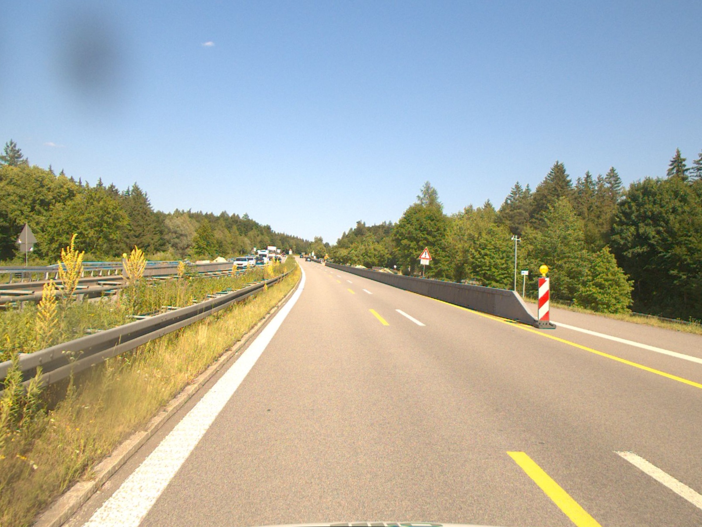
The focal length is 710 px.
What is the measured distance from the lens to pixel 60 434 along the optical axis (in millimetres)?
5317

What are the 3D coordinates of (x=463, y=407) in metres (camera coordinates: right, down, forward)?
(1.22, 1.49, 7.72)

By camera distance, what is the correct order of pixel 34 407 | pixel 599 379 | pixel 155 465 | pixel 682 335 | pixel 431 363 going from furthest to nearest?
pixel 682 335
pixel 431 363
pixel 599 379
pixel 155 465
pixel 34 407

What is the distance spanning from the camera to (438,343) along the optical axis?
542 inches

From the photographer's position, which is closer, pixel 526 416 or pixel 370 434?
pixel 370 434

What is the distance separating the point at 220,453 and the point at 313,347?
710 centimetres

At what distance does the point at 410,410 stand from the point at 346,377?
234 cm

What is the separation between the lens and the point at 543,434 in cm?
645

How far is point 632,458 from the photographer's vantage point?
5.52 metres

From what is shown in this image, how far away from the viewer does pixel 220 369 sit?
9.98 m

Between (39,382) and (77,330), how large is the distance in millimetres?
2271

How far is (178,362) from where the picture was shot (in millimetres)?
8040

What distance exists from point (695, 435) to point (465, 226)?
172 feet

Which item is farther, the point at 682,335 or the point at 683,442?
the point at 682,335

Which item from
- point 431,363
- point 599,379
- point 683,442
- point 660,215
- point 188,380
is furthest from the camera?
point 660,215

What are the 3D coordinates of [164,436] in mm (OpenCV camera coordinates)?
(-1642, 1455, 6254)

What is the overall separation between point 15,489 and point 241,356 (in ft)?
24.5

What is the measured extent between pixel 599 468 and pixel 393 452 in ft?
5.20

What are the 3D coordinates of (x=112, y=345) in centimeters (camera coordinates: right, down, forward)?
(-255, 83, 758)

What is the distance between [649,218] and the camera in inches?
2594

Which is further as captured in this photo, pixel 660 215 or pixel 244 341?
pixel 660 215

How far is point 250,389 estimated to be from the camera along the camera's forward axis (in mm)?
8629

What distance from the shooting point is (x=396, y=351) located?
12375 mm
